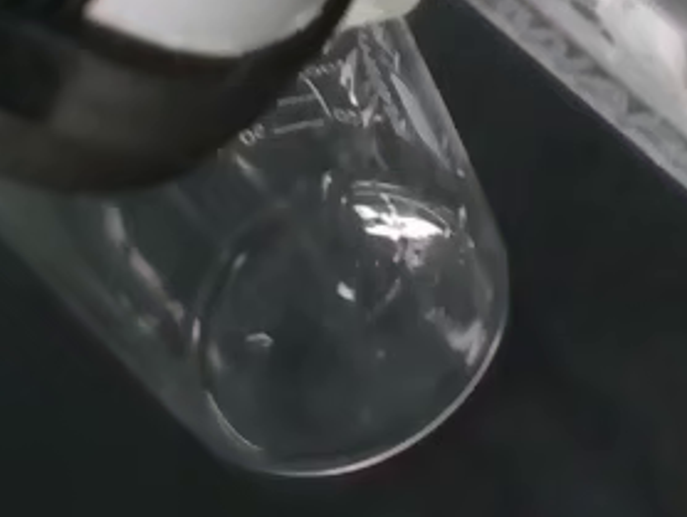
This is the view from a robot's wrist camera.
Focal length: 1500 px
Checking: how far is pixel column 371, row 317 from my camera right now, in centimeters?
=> 26.8 centimeters.
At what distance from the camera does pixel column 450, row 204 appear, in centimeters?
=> 27.6 centimeters.
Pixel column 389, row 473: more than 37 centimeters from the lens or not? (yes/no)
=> No.
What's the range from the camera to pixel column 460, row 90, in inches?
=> 11.5 inches.
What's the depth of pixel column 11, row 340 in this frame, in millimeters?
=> 293 millimeters.
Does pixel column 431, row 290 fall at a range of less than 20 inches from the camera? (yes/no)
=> Yes.
